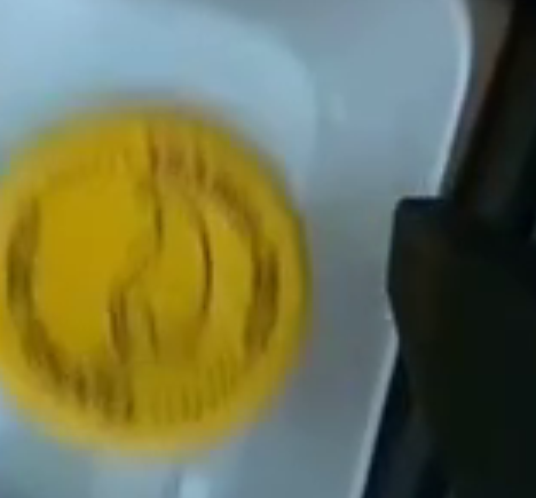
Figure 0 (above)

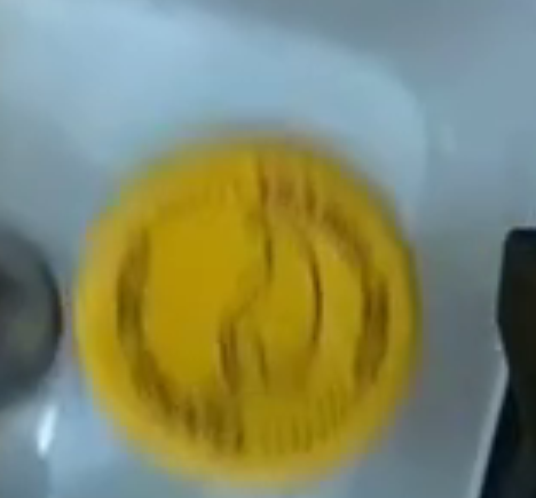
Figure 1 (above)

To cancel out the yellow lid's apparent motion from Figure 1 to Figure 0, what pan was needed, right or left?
left
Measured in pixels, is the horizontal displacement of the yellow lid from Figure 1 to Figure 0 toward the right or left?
left
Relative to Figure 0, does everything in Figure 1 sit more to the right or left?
right
